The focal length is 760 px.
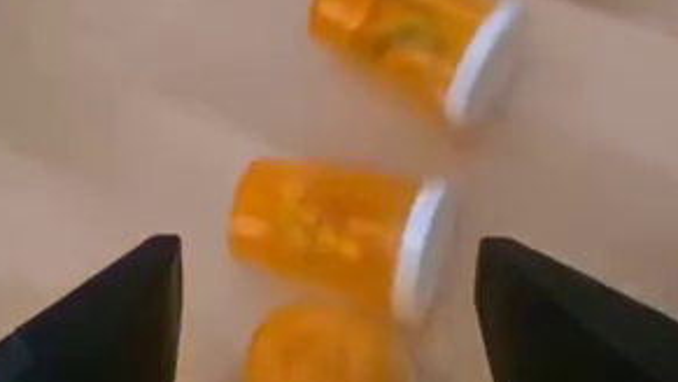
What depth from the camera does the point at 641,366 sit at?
2.89 inches

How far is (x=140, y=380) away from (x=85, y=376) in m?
0.017

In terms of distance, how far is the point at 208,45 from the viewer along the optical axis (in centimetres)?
31.1

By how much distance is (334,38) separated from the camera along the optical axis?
282mm

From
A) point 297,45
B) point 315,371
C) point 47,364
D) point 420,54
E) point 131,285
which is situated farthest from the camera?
point 297,45

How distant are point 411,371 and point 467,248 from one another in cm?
4.7

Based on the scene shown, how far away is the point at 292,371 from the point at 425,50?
114mm

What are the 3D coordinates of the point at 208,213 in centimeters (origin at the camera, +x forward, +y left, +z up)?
(29.3, 5.1, -0.8)

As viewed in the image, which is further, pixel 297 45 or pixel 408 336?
pixel 297 45

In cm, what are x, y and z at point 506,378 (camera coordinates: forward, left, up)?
(10.2, -2.1, -2.4)

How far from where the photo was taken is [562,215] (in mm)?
264

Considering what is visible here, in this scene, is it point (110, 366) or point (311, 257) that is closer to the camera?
point (110, 366)

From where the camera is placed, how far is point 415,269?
241 millimetres

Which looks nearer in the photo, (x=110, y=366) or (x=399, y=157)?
(x=110, y=366)

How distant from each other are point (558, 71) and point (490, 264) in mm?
184

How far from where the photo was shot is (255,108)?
0.299m

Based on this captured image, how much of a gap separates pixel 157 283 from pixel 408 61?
0.188 metres

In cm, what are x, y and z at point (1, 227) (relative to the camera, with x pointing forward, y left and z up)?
(31.2, 14.4, -1.6)

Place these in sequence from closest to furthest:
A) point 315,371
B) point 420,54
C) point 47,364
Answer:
point 47,364 < point 315,371 < point 420,54

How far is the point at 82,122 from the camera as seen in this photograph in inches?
12.40

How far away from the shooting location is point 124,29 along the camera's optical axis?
32.2 cm

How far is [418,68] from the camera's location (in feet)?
0.863

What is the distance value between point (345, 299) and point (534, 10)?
0.126m
